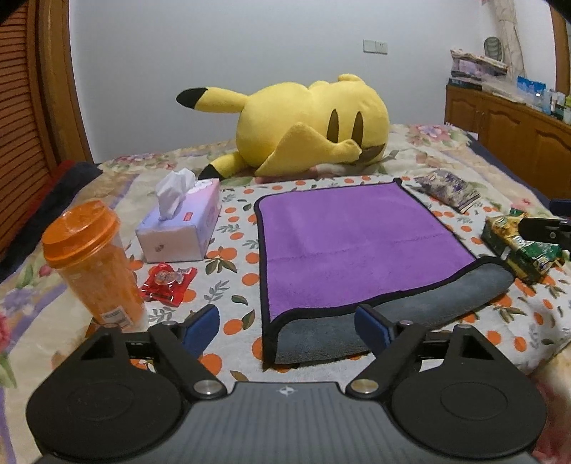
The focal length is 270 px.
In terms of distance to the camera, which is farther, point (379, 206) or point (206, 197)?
point (379, 206)

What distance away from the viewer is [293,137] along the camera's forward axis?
0.492 meters

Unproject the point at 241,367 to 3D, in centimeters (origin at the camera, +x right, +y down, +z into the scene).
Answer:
(-4.2, 10.7, 21.7)

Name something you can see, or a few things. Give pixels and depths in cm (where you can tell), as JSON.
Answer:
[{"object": "orange bottle", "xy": [93, 264], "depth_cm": 17.7}, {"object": "tissue box", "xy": [182, 228], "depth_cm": 31.4}, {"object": "purple towel", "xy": [357, 243], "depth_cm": 35.2}, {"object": "orange-dotted cloth", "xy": [235, 250], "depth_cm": 35.8}, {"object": "wooden cabinet", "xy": [517, 129]}, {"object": "yellow plush", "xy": [310, 125]}]

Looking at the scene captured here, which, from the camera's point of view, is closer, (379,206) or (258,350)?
(258,350)

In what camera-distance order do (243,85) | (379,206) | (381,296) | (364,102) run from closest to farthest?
1. (381,296)
2. (379,206)
3. (364,102)
4. (243,85)

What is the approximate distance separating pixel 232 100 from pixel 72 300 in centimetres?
52.4

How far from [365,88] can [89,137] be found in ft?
5.939

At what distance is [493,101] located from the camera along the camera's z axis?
3.420 ft

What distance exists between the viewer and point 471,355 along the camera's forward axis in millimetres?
77

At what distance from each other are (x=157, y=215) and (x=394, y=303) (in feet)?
1.034

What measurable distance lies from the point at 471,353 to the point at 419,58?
2.006 m

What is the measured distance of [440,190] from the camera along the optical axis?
44.7cm

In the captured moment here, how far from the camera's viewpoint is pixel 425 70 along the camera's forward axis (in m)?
1.369

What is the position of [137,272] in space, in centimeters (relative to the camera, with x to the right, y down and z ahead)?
(-20.9, 3.6, 32.6)

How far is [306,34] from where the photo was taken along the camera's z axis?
121.7cm

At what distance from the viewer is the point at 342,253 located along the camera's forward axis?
33.4 centimetres

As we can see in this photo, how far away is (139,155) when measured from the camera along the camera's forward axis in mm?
802
